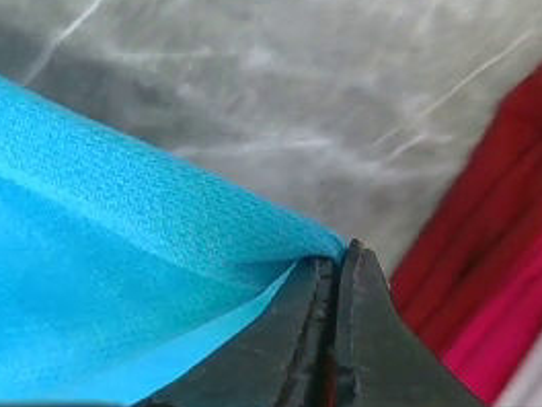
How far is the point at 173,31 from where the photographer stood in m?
0.22

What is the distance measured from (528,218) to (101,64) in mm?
138

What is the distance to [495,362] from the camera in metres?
0.26

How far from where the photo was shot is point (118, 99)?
227 millimetres

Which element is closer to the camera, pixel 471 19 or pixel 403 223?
pixel 471 19

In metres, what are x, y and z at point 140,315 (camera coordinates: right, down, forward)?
(-0.031, 0.027, 0.205)

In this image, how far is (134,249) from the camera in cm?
19.9

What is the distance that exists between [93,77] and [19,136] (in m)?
0.06

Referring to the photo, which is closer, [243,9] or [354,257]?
[354,257]

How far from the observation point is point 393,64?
0.802 feet

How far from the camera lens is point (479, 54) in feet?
0.82

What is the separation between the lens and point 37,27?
21.5 centimetres

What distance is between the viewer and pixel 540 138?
0.25m

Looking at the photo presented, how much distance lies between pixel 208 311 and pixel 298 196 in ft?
0.20

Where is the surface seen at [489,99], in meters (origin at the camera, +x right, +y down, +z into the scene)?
(0.072, -0.034, 0.258)

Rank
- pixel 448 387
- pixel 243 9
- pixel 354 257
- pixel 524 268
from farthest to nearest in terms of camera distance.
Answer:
pixel 524 268, pixel 243 9, pixel 354 257, pixel 448 387

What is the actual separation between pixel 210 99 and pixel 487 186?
95mm

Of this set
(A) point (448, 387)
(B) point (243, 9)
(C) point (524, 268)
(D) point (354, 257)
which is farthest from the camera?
(C) point (524, 268)

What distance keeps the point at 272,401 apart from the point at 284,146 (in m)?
0.17

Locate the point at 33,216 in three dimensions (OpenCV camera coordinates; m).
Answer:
(-0.055, 0.003, 0.196)

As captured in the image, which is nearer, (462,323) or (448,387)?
(448,387)

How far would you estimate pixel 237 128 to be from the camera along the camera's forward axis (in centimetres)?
24.0

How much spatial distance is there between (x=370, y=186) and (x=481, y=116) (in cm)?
4.4
